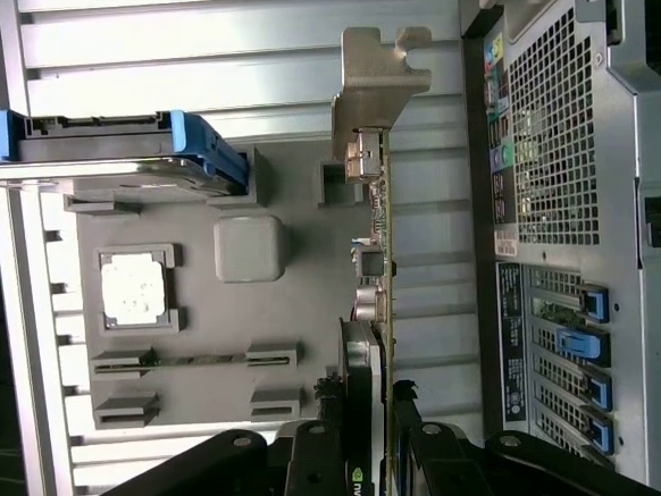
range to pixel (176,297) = 33.3 centimetres
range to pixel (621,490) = 8.0 centimetres
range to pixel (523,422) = 32.4 centimetres
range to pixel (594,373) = 20.1 centimetres
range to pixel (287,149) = 33.2 centimetres
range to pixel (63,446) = 34.6 centimetres
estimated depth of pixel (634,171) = 17.1 centimetres
